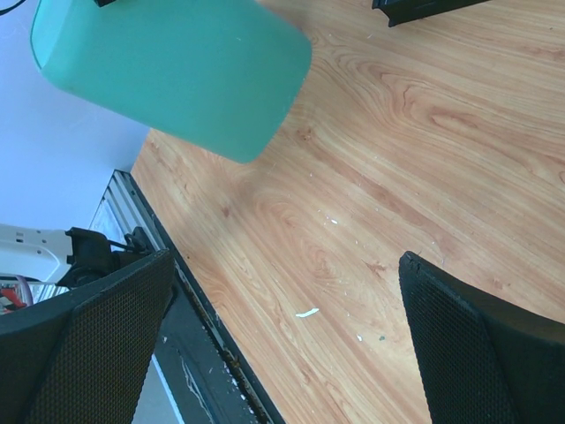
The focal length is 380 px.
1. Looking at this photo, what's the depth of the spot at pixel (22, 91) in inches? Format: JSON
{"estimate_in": 27.7}
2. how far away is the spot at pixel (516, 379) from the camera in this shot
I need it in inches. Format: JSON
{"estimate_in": 2.6}
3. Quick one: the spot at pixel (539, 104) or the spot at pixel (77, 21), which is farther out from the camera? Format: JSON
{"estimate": "spot at pixel (77, 21)"}
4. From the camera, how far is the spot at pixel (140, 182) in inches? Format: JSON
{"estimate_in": 30.7}
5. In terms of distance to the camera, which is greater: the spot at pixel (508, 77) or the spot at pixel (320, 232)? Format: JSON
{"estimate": "spot at pixel (320, 232)"}
